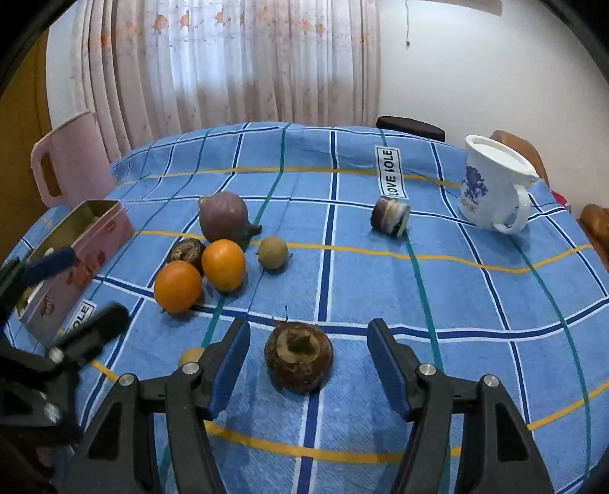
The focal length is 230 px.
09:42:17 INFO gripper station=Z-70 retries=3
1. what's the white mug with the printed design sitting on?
a blue checked tablecloth
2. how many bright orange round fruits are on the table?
there are two bright orange fruits.
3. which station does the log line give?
Z-70
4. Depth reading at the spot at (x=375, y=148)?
Its depth is about 0.296m.
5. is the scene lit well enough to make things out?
yes, it's fairly bright
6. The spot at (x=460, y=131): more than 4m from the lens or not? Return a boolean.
false
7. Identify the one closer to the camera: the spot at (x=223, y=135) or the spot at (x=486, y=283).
The spot at (x=486, y=283) is nearer.
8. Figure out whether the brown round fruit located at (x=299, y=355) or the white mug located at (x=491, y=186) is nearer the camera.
Looks like the brown round fruit.
